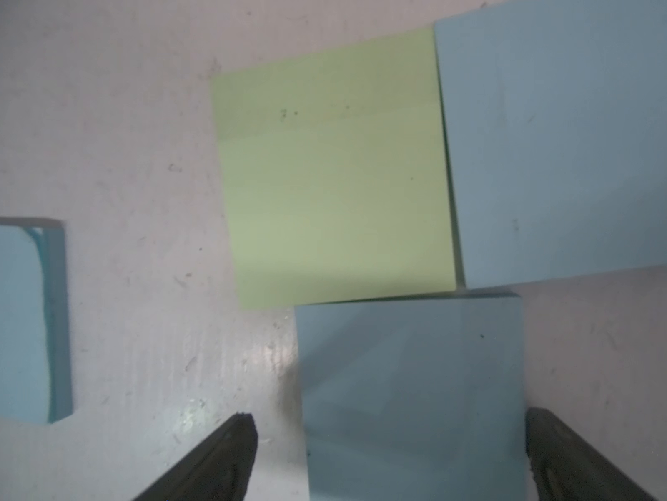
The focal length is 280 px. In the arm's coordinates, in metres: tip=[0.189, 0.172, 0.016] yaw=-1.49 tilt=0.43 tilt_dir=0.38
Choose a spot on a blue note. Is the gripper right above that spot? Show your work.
Blue note: at (413, 369)
Spot straight below the gripper: (378, 420)
Offset right in the picture ~ 0.011 m
Offset up in the picture ~ 0.018 m
Picture right, in the arm's axes = (cos(yaw), sin(yaw)) = (cos(-1.49), sin(-1.49)) = (0.081, -0.997)
Picture up, in the arm's axes = (-sin(yaw), cos(yaw)) = (0.997, 0.081)
Move = offset right * picture right + offset up * picture up = 0.011 * (0.081, -0.997) + 0.018 * (0.997, 0.081) = (0.019, -0.010) m
Goal = tip + move = (0.189, 0.172) + (0.019, -0.010) = (0.208, 0.162) m
Length of the move = sqrt(0.019**2 + (-0.010)**2) = 0.021 m
Lined up (within 0.02 m)? 0.021 >= 0.02, so no
